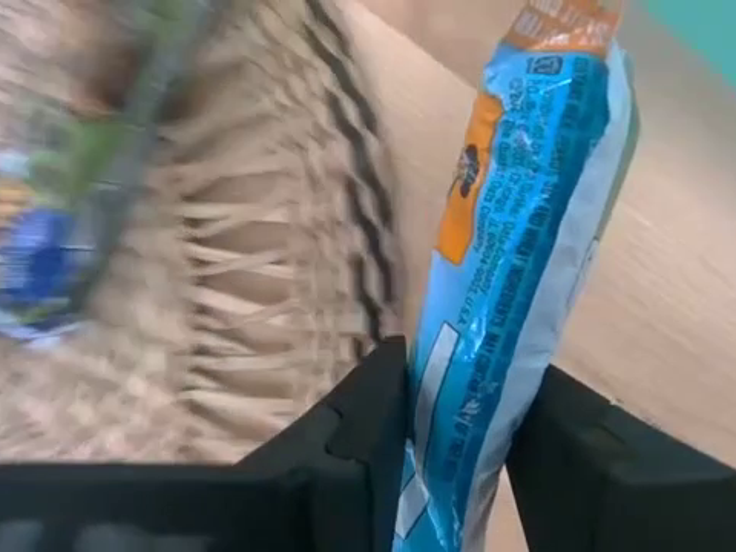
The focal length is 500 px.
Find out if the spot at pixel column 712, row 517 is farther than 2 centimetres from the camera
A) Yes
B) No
A)
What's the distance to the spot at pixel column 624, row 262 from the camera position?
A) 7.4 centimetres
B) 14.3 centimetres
B)
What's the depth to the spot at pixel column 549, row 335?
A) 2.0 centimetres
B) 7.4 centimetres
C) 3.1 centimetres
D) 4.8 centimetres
B)
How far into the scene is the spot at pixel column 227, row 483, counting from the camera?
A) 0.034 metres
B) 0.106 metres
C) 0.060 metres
A)
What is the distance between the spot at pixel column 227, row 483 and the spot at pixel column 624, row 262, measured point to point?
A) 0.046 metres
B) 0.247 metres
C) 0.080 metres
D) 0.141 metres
D)
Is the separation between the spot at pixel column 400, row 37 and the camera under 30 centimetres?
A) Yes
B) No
A)
